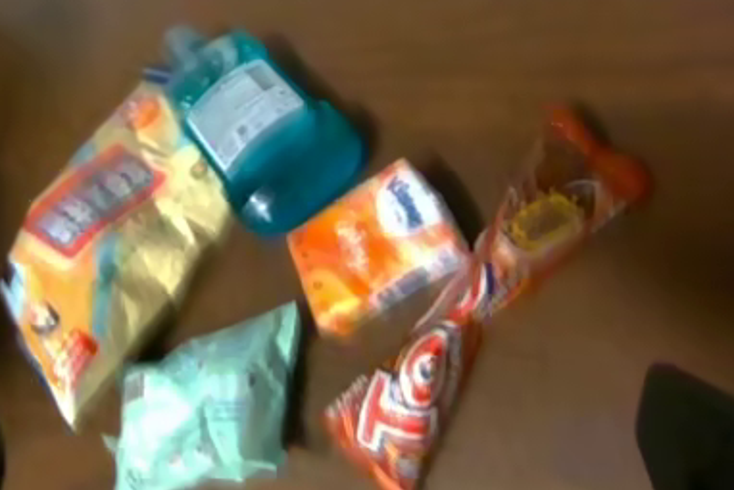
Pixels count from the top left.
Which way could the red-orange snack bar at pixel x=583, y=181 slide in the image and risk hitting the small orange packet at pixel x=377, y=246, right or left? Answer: left
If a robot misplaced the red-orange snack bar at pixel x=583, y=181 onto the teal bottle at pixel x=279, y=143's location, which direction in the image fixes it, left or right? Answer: right
